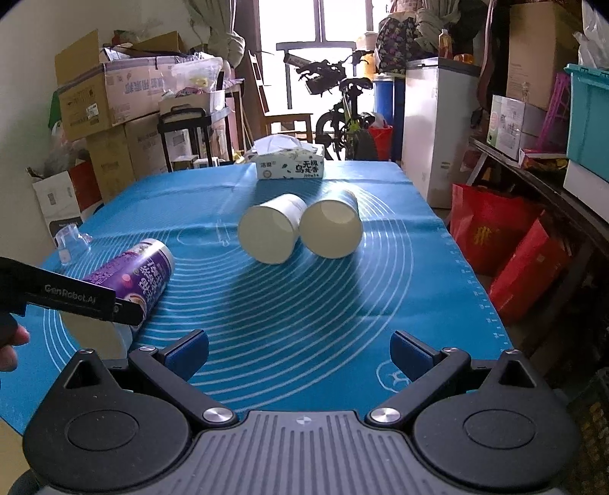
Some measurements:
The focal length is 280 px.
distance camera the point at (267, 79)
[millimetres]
around 2295 mm
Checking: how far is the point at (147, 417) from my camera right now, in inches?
around 2.0 in
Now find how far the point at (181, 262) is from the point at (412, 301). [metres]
around 0.265 m
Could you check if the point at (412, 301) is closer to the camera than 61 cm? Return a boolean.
true
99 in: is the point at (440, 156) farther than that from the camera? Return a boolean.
false
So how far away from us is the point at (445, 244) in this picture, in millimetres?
around 335 mm
